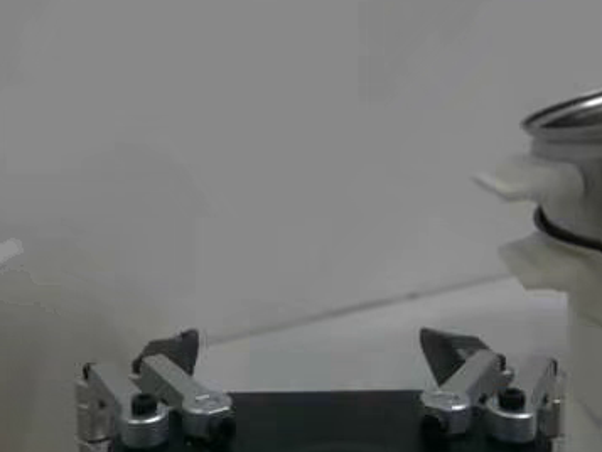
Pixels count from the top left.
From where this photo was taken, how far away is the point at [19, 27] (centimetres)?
69.2 centimetres
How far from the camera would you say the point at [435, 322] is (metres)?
0.645 metres
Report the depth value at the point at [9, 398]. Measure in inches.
31.8 inches
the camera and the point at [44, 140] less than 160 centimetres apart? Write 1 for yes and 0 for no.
1
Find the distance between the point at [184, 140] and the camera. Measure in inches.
28.1 inches
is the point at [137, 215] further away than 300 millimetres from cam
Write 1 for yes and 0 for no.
1
